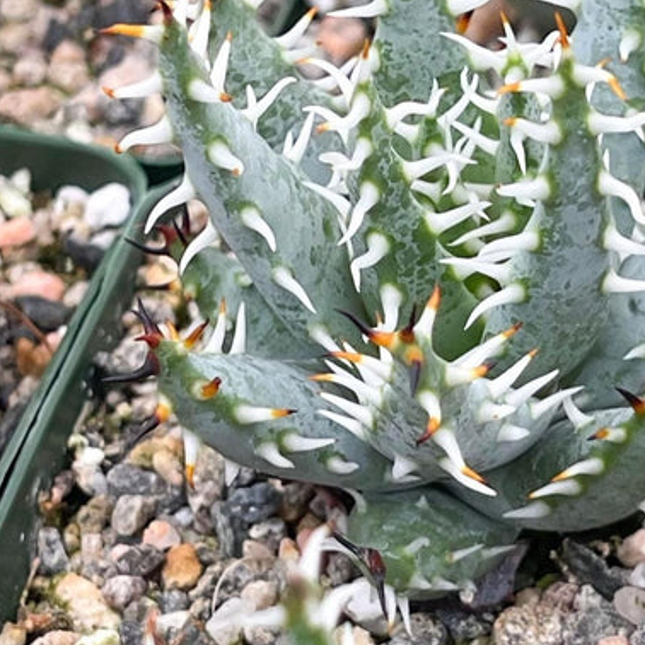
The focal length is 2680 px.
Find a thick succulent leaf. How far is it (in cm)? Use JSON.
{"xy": [256, 197], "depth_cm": 29.1}
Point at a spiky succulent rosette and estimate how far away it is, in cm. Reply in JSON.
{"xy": [453, 249], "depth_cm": 30.2}
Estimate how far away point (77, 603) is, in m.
0.33
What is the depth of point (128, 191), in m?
0.38
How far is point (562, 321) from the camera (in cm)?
29.4
